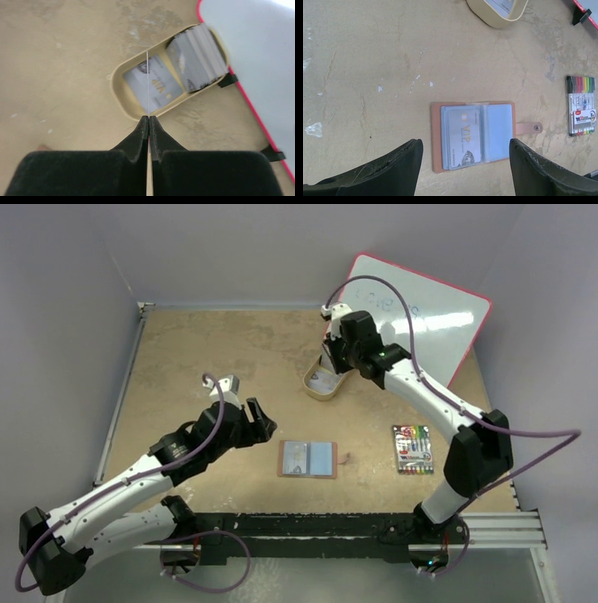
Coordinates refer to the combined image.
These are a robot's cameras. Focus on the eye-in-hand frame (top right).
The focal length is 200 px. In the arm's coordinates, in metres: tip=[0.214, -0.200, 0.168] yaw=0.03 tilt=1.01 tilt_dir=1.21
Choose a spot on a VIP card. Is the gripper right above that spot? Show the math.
VIP card: at (461, 136)
Where the gripper would land: (412, 133)
Error right in the picture ≈ 0.074 m
Error up in the picture ≈ -0.005 m
Picture right, in the arm's axes = (cos(yaw), sin(yaw)) = (cos(0.03), sin(0.03)) = (1.000, 0.030)
Picture up, in the arm's axes = (-sin(yaw), cos(yaw)) = (-0.030, 1.000)
Move = error right × picture right + error up × picture up = 0.074 × (1.000, 0.030) + (-0.005) × (-0.030, 1.000) = (0.074, -0.003) m
Target = tip + move = (0.214, -0.200) + (0.074, -0.003) = (0.288, -0.203) m
Distance to move = √(0.074² + (-0.003)²) = 0.074 m
Lined up (within 0.02 m)? 0.074 ≥ 0.02, so no
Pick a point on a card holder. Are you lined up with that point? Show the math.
Card holder: at (498, 132)
Where the gripper would land: (412, 133)
Error right in the picture ≈ 0.144 m
Error up in the picture ≈ -0.001 m
Picture right, in the arm's axes = (cos(yaw), sin(yaw)) = (cos(0.03), sin(0.03)) = (1.000, 0.030)
Picture up, in the arm's axes = (-sin(yaw), cos(yaw)) = (-0.030, 1.000)
Move = error right × picture right + error up × picture up = 0.144 × (1.000, 0.030) + (-0.001) × (-0.030, 1.000) = (0.144, 0.003) m
Target = tip + move = (0.214, -0.200) + (0.144, 0.003) = (0.358, -0.197) m
Distance to move = √(0.144² + 0.003²) = 0.144 m
Lined up (within 0.02 m)? 0.144 ≥ 0.02, so no
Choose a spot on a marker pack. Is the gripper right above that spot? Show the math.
Marker pack: at (581, 106)
Where the gripper would land: (412, 133)
Error right in the picture ≈ 0.387 m
Error up in the picture ≈ 0.053 m
Picture right, in the arm's axes = (cos(yaw), sin(yaw)) = (cos(0.03), sin(0.03)) = (1.000, 0.030)
Picture up, in the arm's axes = (-sin(yaw), cos(yaw)) = (-0.030, 1.000)
Move = error right × picture right + error up × picture up = 0.387 × (1.000, 0.030) + 0.053 × (-0.030, 1.000) = (0.385, 0.065) m
Target = tip + move = (0.214, -0.200) + (0.385, 0.065) = (0.599, -0.135) m
Distance to move = √(0.385² + 0.065²) = 0.390 m
Lined up (within 0.02 m)? 0.390 ≥ 0.02, so no
